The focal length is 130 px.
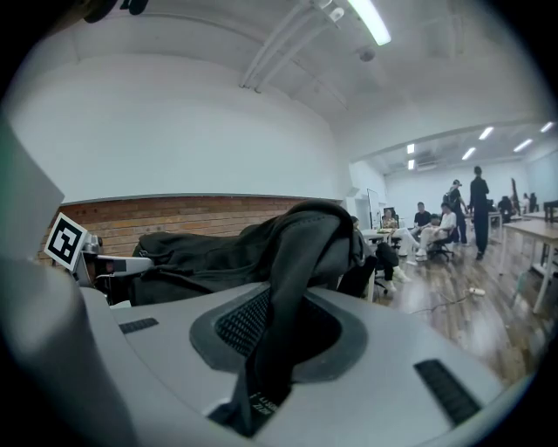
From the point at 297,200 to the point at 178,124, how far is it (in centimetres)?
144.2

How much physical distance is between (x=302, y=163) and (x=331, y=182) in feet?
2.166

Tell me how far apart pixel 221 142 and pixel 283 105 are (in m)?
1.180

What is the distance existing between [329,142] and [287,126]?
100.7 cm

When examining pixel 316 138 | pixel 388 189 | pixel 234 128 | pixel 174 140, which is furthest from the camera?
pixel 388 189

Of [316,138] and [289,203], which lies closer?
[289,203]

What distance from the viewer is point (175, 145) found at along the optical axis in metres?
0.722

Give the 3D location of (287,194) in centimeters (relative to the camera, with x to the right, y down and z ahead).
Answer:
(7.2, -29.6, 134.8)

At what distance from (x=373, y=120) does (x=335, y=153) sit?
88.5cm

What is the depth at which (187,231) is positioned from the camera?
881 millimetres

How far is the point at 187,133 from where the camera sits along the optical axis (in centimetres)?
76.5

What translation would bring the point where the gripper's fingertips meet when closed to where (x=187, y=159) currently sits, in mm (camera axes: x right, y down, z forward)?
(-670, -512, 674)

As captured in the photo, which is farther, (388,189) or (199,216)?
(388,189)

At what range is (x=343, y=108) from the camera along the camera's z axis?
6.015ft

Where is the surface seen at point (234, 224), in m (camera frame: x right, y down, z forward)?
(-0.409, 0.020, 1.120)

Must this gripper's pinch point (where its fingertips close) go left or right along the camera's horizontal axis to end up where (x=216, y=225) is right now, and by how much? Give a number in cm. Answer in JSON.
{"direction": "left", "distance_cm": 52.1}

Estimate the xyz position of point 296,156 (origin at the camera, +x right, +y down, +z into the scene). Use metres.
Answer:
(0.199, -0.797, 1.483)

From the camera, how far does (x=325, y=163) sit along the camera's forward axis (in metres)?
1.869

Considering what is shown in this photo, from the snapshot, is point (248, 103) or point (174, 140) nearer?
point (174, 140)

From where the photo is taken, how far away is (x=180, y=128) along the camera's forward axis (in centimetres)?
72.9

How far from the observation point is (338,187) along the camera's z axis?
81.15 inches

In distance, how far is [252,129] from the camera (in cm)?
112.7

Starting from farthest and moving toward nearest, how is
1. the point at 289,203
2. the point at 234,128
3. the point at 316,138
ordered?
the point at 316,138, the point at 289,203, the point at 234,128

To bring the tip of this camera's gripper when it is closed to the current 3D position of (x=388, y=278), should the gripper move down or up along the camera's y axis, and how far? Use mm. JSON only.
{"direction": "down", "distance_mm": 645}

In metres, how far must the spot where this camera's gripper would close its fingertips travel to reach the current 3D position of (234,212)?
1.107

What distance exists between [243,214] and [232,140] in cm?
67.5

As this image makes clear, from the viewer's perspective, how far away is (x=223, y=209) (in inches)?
42.11
